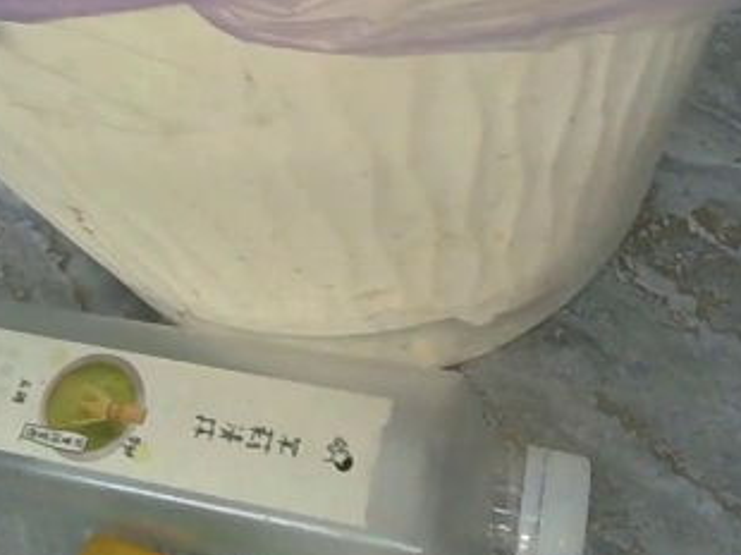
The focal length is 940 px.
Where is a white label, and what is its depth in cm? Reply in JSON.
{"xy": [285, 446], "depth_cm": 24.2}
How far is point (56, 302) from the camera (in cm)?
33.7
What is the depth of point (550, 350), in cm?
30.5
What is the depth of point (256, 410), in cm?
24.8
